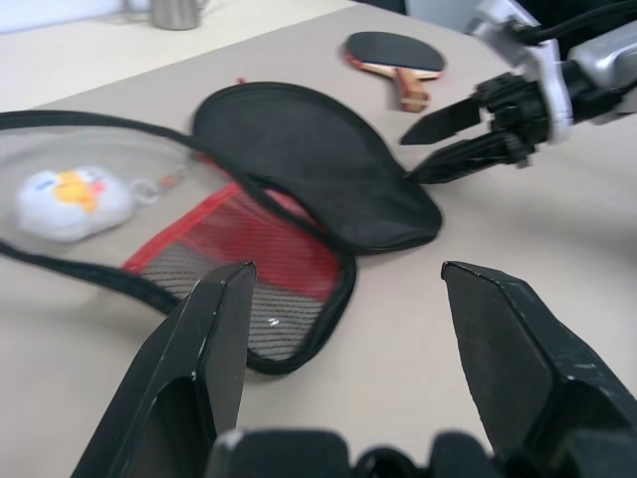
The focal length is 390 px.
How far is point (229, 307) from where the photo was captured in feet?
0.25

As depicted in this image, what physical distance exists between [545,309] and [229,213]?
230mm

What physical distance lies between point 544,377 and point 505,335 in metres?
0.01

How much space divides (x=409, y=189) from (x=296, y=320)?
0.16m

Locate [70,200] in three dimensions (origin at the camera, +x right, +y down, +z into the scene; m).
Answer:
(-0.155, -0.025, 0.244)

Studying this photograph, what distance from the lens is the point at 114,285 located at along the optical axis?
213 mm

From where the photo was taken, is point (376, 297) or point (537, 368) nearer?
point (537, 368)

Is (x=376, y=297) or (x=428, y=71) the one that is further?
(x=428, y=71)

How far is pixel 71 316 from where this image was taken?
0.735 ft

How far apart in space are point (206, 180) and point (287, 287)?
0.429 ft

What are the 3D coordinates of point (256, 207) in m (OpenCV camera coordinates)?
(-0.044, -0.024, 0.286)

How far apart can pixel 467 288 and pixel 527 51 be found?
0.24 metres

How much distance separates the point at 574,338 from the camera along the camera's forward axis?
66mm

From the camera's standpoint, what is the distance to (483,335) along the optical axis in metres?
0.08

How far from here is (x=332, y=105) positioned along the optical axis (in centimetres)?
43.6

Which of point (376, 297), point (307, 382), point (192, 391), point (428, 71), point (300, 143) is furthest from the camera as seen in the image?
point (428, 71)

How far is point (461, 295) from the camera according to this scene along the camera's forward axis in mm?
96

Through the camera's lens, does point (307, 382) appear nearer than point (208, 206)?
Yes

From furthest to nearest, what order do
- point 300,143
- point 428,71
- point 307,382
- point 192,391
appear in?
point 428,71, point 300,143, point 307,382, point 192,391

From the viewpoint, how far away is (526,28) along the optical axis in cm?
25.0

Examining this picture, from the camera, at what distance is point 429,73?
1.722 ft

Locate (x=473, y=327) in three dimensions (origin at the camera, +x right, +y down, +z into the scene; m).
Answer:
(0.035, 0.019, 0.088)

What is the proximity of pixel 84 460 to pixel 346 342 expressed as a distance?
0.19m
